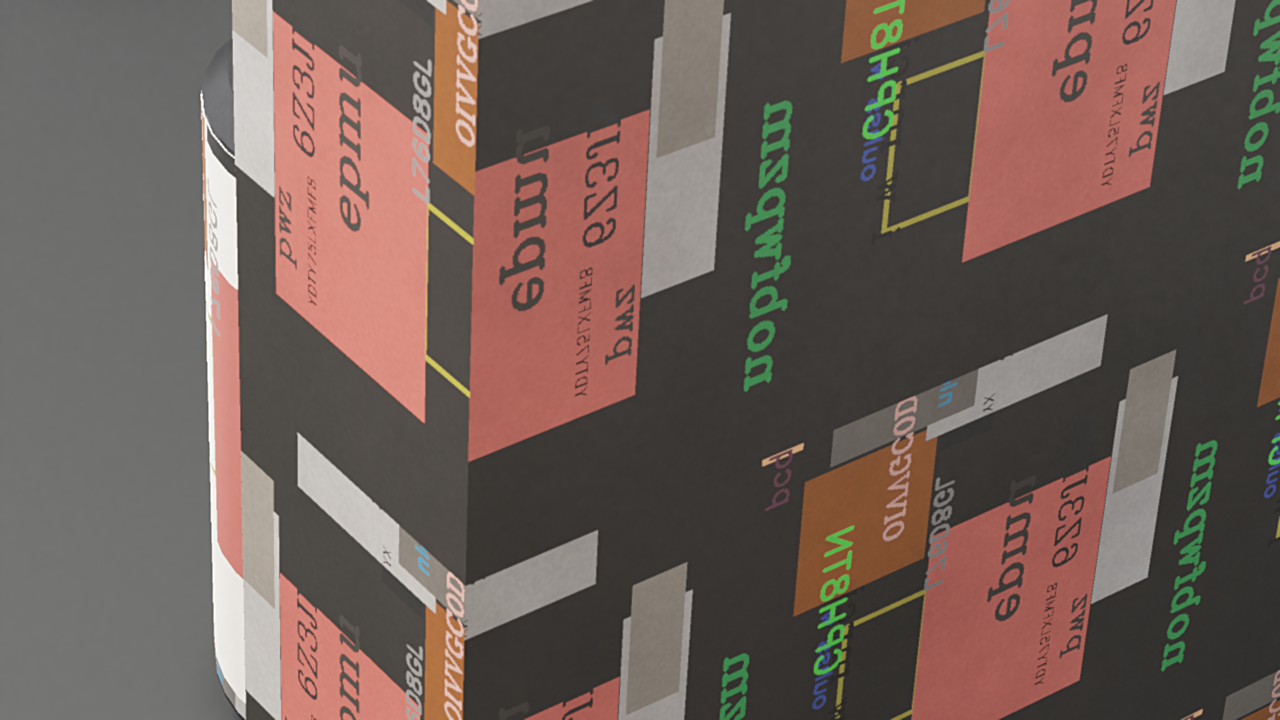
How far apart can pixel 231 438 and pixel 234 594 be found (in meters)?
0.032

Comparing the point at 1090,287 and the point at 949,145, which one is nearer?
the point at 949,145

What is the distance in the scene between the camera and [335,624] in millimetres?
521

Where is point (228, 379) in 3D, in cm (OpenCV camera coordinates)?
(-6.5, 0.3, 61.9)

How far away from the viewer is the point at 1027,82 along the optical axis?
506 millimetres

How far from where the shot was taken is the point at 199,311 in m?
0.762

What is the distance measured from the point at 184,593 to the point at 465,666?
0.205 metres

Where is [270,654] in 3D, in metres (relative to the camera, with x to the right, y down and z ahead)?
(-0.051, 0.041, 0.541)

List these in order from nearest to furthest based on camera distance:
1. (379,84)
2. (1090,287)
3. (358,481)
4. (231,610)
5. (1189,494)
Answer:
(379,84)
(358,481)
(1090,287)
(1189,494)
(231,610)

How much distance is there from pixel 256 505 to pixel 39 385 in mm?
220

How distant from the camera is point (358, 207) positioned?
0.478 m

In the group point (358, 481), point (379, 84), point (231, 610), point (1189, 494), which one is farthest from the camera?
point (231, 610)

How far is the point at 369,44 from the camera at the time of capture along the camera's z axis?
46.2cm

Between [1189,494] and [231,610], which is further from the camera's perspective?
[231,610]

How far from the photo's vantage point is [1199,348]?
0.560 m

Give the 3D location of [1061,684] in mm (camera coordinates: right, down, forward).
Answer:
(63, 49, 582)

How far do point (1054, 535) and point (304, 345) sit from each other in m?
0.122

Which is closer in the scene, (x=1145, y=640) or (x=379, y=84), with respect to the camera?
(x=379, y=84)

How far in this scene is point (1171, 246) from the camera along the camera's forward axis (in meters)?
0.544

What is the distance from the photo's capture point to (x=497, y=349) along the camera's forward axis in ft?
1.538

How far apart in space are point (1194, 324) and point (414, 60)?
15.0 cm

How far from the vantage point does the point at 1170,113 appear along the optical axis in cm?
52.8

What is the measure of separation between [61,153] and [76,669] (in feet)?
0.546
